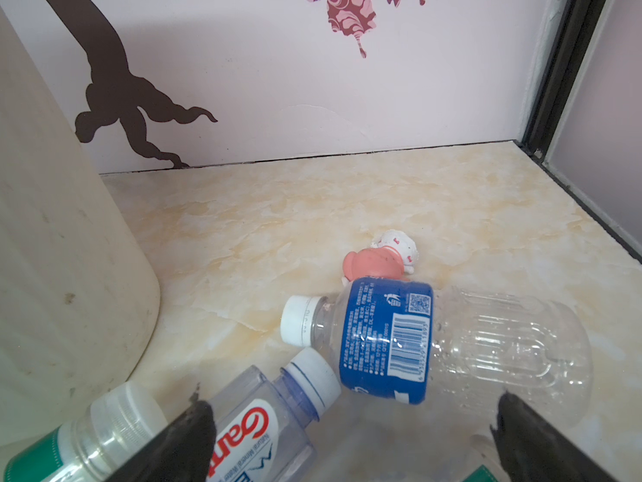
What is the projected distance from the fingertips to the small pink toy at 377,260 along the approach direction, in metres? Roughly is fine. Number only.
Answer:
0.14
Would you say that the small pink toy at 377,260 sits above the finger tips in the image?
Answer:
yes
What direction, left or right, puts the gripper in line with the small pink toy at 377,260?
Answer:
right
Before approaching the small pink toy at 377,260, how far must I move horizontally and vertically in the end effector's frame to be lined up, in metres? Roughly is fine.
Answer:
0.01 to the right, 0.02 down
